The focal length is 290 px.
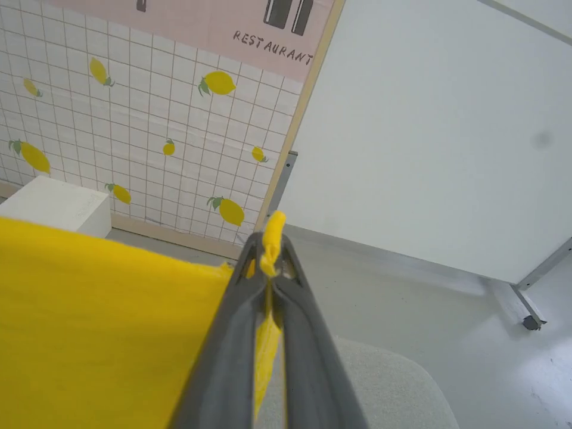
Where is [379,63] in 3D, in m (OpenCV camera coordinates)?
(0.250, -0.406, 0.811)

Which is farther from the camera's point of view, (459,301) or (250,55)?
(459,301)

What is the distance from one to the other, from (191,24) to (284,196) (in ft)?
2.010

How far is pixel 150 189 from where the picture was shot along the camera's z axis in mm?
845

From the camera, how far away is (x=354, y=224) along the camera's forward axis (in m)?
1.148

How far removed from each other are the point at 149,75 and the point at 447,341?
1.239 m

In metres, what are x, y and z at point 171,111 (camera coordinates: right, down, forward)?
(-0.284, -0.256, 0.707)

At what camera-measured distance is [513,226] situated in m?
1.147

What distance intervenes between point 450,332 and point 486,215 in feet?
1.449

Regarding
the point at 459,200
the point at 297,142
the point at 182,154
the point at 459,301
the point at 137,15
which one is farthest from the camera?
the point at 459,301

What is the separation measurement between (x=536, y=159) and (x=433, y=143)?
0.342m

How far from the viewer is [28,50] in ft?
2.018

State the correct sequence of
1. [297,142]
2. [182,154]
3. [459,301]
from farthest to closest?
[459,301], [297,142], [182,154]

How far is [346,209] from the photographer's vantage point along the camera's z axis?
110.5 centimetres

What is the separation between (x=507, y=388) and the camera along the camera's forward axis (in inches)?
39.17

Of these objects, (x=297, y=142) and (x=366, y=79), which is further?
(x=297, y=142)

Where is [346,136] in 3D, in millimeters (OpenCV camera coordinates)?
(187, -240, 933)

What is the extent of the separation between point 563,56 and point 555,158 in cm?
32.2

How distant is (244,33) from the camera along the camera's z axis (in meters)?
0.611

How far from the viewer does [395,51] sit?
795 mm

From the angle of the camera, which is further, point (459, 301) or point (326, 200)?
point (459, 301)

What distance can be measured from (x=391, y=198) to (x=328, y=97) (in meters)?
0.429

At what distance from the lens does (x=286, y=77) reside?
2.180ft
